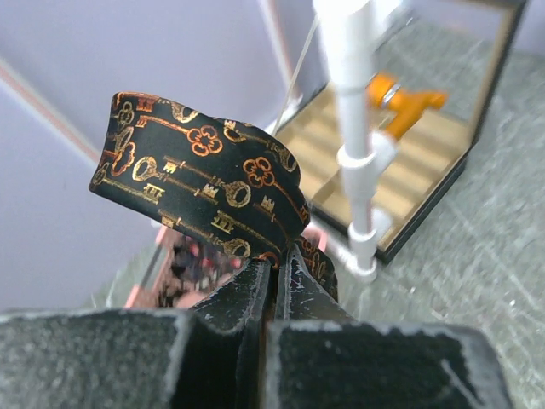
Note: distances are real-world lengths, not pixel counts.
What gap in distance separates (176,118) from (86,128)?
514 mm

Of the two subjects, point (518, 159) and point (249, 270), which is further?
point (518, 159)

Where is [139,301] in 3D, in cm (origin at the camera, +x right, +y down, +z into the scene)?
(-21.7, 15.8, 61.4)

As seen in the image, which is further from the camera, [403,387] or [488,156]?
[488,156]

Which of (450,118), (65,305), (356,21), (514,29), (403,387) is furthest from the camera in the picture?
(65,305)

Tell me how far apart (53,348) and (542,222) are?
0.702 meters

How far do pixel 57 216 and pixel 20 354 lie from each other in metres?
0.639

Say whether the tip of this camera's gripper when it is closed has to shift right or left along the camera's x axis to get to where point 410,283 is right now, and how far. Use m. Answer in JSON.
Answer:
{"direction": "right", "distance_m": 0.219}

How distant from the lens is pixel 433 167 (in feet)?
2.182

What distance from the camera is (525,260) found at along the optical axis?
1.780 ft

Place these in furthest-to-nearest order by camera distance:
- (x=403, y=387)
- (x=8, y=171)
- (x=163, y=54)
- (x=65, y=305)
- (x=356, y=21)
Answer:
(x=65, y=305), (x=163, y=54), (x=8, y=171), (x=356, y=21), (x=403, y=387)

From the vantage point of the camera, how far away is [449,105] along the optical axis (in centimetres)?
74.2

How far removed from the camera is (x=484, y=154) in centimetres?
65.9

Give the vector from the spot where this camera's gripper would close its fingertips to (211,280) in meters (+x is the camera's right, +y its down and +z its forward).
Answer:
(-0.109, 0.115, 0.501)

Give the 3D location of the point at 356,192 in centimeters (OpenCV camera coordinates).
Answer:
(8.4, -1.2, 36.4)

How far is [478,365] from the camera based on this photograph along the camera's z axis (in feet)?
0.100

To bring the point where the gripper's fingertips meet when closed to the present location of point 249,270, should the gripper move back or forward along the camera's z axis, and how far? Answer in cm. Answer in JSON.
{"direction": "back", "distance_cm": 4.1}

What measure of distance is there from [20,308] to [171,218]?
67.2 centimetres

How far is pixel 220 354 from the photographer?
1.80 inches

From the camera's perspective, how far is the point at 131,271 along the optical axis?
0.732 meters

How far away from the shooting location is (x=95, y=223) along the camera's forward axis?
645 millimetres

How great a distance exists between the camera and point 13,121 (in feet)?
1.580

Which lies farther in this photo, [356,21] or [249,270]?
[356,21]

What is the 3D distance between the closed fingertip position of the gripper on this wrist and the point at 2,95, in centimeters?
47.6

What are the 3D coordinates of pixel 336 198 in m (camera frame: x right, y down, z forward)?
(0.120, -0.010, 0.678)

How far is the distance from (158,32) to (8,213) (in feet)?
1.100

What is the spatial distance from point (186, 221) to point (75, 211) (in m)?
0.577
